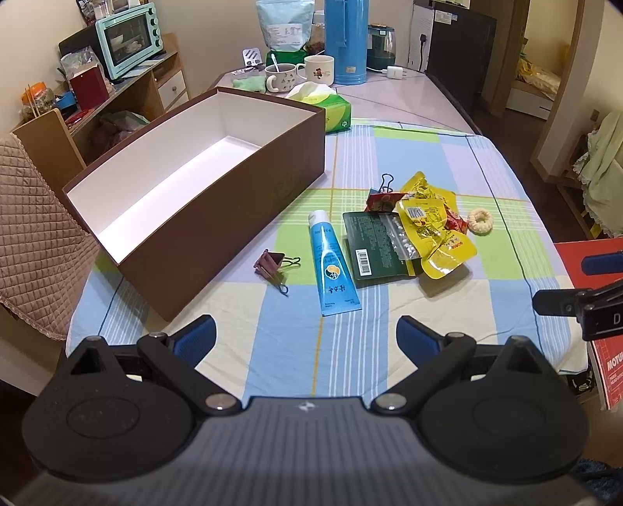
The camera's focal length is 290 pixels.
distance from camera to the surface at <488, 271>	13.5 inches
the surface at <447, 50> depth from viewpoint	33.5 inches
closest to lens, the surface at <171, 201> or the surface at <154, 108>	The surface at <171, 201>
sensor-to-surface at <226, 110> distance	19.9 inches
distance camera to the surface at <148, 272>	10.1 inches
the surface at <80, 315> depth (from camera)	12.5 inches
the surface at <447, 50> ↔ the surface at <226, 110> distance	37.3 inches
